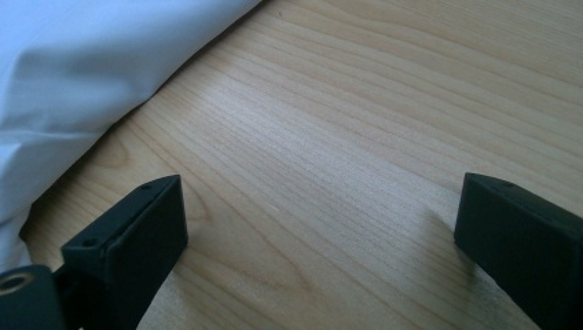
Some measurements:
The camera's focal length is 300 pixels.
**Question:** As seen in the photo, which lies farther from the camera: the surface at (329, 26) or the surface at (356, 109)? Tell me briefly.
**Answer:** The surface at (329, 26) is further away.

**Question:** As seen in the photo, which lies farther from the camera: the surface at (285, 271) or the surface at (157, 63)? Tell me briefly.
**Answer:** The surface at (157, 63) is further away.

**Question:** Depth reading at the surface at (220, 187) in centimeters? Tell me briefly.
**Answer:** Somewhere near 10.7cm.

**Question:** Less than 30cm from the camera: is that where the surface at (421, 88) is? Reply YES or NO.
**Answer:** YES

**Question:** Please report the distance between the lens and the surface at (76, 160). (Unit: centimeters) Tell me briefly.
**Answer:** Estimated at 10.8cm.

